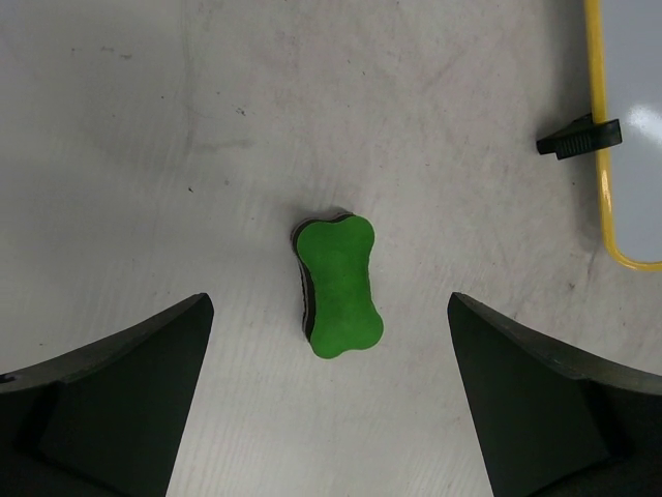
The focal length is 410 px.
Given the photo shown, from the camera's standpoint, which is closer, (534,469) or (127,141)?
(534,469)

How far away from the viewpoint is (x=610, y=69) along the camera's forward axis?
19.8 cm

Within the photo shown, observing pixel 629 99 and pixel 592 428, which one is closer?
pixel 592 428

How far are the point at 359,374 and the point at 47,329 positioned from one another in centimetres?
15.9

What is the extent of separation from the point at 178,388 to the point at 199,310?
1.10 inches

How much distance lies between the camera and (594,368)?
8.1 cm

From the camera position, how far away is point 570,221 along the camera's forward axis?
254 mm

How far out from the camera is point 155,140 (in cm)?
17.7

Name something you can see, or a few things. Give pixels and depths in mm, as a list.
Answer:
- green bone-shaped eraser (340, 286): 199 mm

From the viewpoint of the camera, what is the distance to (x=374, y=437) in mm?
252

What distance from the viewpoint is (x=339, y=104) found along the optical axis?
0.196m

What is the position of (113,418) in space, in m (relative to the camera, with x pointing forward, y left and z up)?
(0.085, 0.046, -0.034)

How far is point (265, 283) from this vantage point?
0.208 m

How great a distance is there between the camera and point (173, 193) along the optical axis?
0.185 meters

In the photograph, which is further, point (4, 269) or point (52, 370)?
point (4, 269)

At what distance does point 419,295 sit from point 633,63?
156mm

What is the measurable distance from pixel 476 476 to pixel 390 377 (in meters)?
0.116

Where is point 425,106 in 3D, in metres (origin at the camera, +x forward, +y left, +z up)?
(0.208, -0.047, 0.077)
